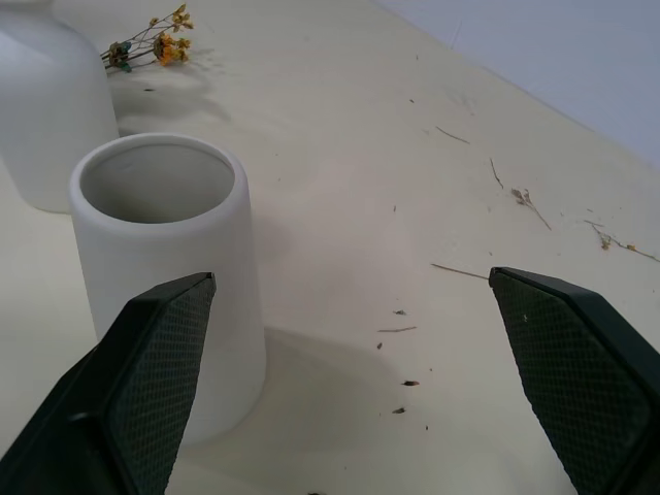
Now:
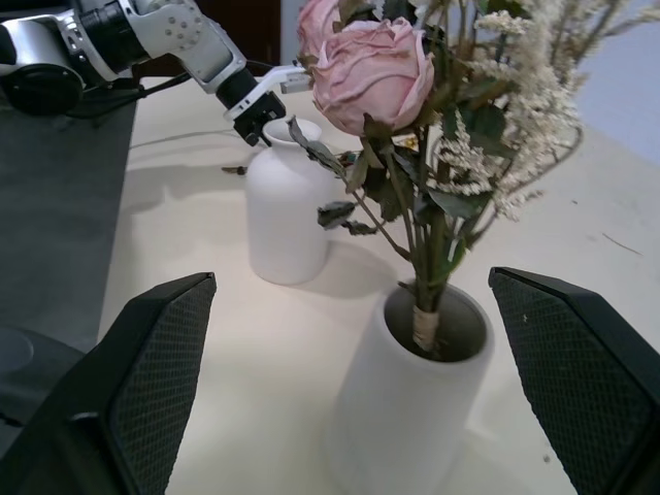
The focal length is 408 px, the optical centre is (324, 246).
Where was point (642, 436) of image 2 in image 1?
on the gripper
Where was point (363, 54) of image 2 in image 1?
out of view
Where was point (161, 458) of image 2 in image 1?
on the gripper
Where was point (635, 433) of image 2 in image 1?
on the gripper
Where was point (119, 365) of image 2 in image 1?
on the gripper
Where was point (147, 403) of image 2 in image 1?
on the gripper
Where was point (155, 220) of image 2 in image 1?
out of view
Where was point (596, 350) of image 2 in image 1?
on the gripper
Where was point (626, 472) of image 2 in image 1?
on the gripper
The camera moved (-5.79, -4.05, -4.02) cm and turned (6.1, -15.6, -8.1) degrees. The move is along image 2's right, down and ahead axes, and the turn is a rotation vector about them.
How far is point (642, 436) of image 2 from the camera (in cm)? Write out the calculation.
In image 1: it moves with the camera, so can't triangulate
Estimated depth ≈ 5.6 cm
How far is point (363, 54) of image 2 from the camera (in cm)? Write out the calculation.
In image 1: out of view, so can't triangulate
Estimated depth ≈ 13.3 cm
